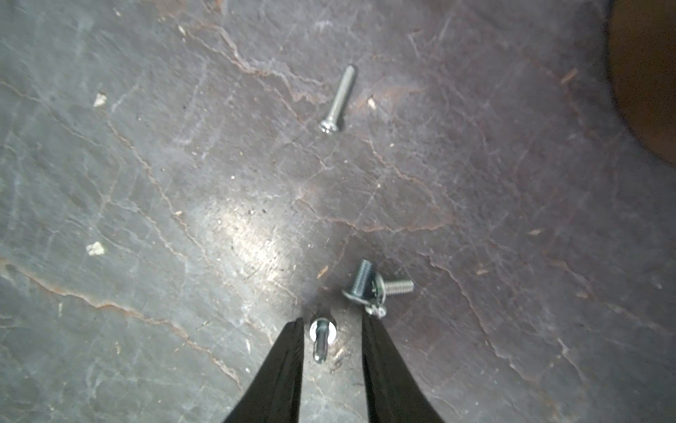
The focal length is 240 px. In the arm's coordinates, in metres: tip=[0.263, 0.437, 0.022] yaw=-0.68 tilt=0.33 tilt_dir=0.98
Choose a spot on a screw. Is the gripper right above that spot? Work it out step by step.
Screw: pixel (321, 339)
Spot straight below the gripper: (335, 327)
Offset right in the image ≈ -0.005 m
Offset up in the image ≈ -0.003 m
Image right, in the arm's axes = (cos(yaw), sin(yaw)) = (cos(-0.68), sin(-0.68)) = (0.778, -0.629)
Image up, in the arm's axes = (-sin(yaw), cos(yaw)) = (0.629, 0.778)
Move = offset right × image right + offset up × image up = -0.005 × (0.778, -0.629) + (-0.003) × (0.629, 0.778) = (-0.006, 0.001) m
Goal = tip + move = (0.263, 0.437) + (-0.006, 0.001) = (0.257, 0.438) m
Length of the move = √((-0.006)² + 0.001²) = 0.006 m
Lined up (within 0.02 m)? 0.006 < 0.02, so yes
